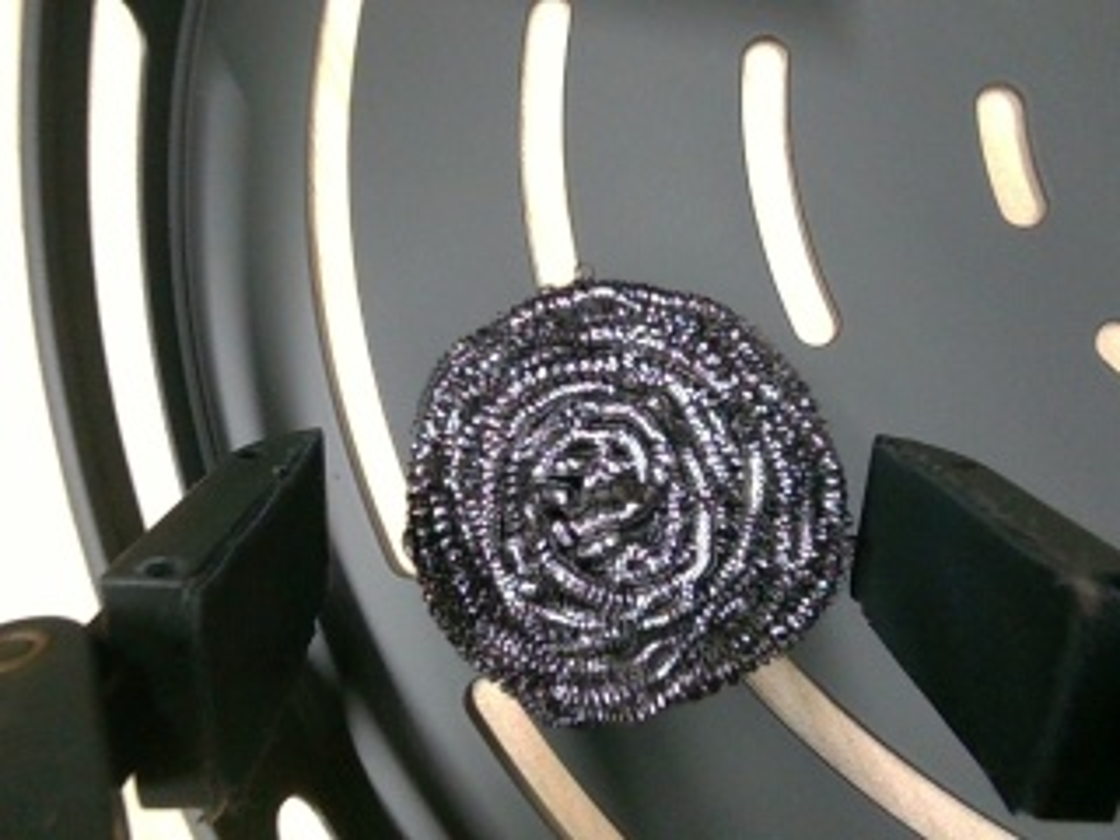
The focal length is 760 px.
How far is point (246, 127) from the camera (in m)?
0.143
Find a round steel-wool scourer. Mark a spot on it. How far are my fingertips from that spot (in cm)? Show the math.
Where the fingertips would meet: pixel (576, 478), depth: about 11.2 cm
Round steel-wool scourer: pixel (628, 540), depth: about 9.2 cm
Ahead = object depth - fingertip depth = 9.2 - 11.2 = -2.0 cm
Right of the fingertips: about 0.5 cm
Down from the fingertips: about 0.6 cm
Straight-line distance = sqrt(ahead^2 + right^2 + down^2) = sqrt((-2.0)^2 + 0.5^2 + 0.6^2) = 2.1 cm
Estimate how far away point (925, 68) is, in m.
0.132
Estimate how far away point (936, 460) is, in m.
0.088
